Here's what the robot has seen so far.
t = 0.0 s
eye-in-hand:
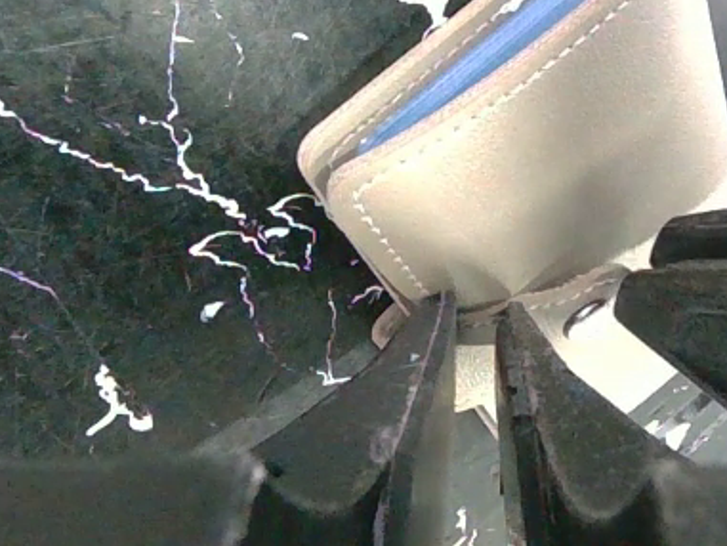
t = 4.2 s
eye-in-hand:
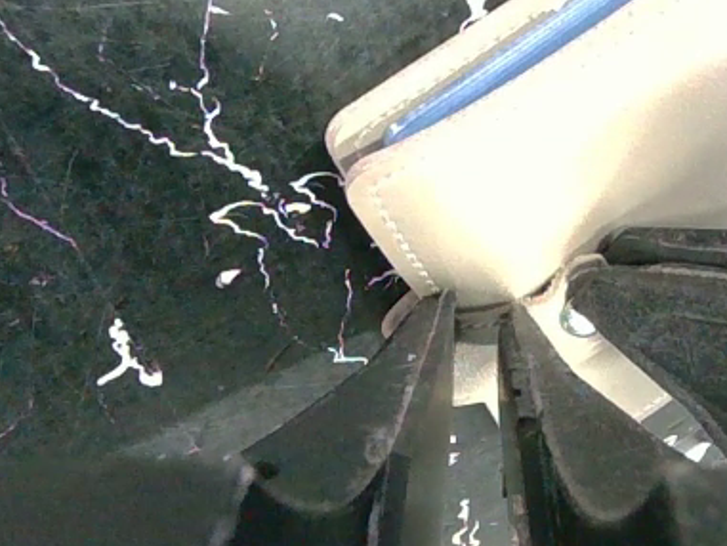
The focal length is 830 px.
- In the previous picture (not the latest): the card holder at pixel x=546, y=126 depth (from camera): 12.3 cm.
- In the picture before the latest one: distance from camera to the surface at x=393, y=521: 7.1 cm.
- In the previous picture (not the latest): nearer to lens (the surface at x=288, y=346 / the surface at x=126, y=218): The surface at x=126, y=218.
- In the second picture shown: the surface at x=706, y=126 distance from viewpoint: 13.9 cm.
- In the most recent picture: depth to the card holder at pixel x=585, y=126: 12.6 cm.
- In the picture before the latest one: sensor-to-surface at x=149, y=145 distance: 11.4 cm.
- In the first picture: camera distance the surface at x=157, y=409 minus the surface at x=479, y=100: 2.1 cm.
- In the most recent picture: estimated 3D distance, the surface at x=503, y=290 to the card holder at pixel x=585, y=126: 3.3 cm.
